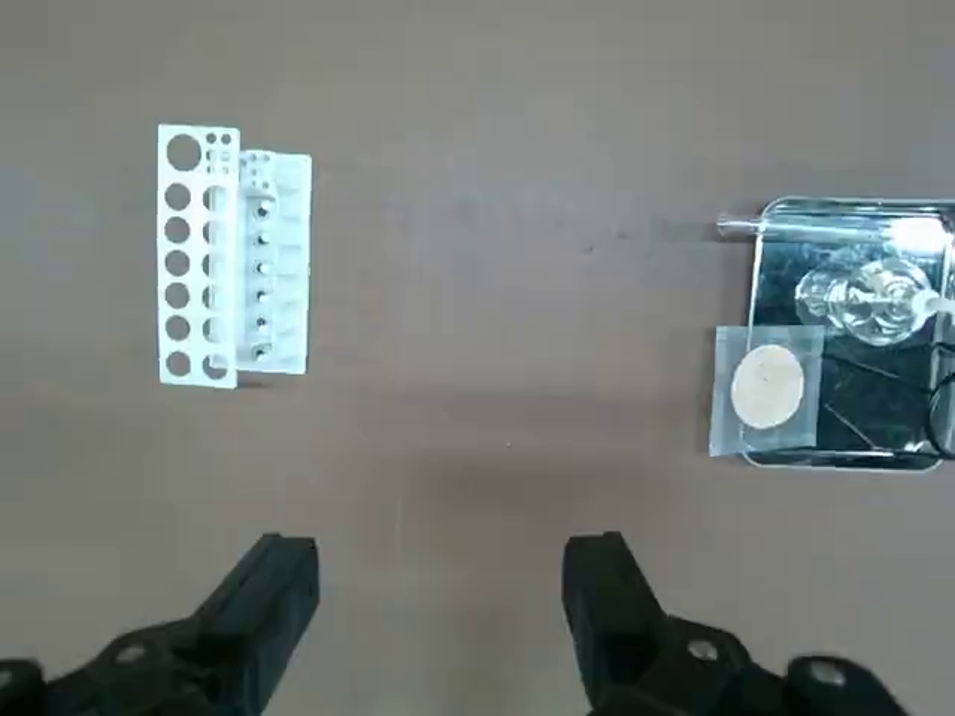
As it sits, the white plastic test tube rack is 9.5 cm tall.
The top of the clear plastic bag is 3.1 cm above the tabletop.
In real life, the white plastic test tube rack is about 22.0 cm long.
